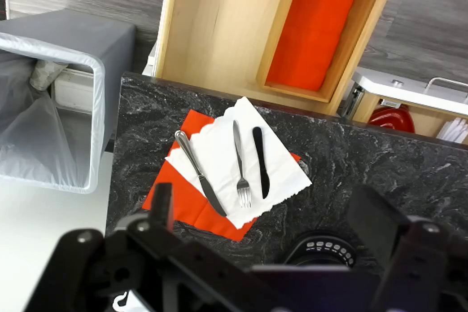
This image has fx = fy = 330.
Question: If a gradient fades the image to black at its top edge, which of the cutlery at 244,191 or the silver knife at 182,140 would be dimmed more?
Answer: the silver knife

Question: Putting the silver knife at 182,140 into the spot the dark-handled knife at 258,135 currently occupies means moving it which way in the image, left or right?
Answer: right

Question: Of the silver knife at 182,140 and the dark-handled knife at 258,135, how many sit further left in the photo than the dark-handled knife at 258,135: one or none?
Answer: one

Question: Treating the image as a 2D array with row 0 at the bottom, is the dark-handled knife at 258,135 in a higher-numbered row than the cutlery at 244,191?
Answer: yes

